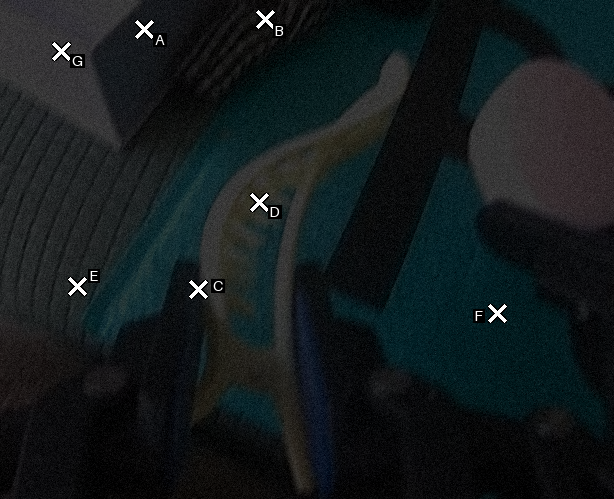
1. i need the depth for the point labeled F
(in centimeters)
Close to 20.0 cm.
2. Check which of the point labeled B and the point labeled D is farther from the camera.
The point labeled B lies farther out.
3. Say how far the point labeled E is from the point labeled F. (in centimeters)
It's about 16.0 cm.
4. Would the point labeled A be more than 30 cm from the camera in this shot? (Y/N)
N
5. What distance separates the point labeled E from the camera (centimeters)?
Somewhere near 19.4 cm.
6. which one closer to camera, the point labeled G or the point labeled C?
The point labeled C, it seems.
